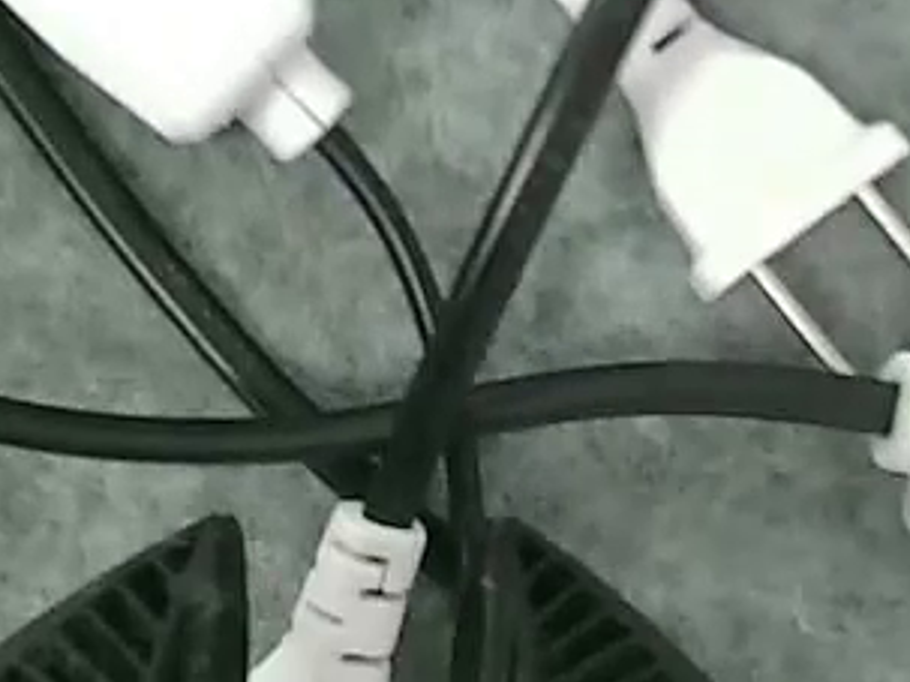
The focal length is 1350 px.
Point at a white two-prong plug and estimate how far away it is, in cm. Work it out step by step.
Location: (755, 151)
Edges: (715, 298), (836, 101)
Size in pixels = sqrt((836 - 715)**2 + (298 - 101)**2) = 231 px
True size ~ 2.3 cm
Distance from the camera = focal length * true size / size in pixels = 1350 * 2.3 / 231 = 13.4 cm
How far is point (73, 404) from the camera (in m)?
0.145
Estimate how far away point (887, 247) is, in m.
0.146
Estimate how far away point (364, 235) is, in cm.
14.5
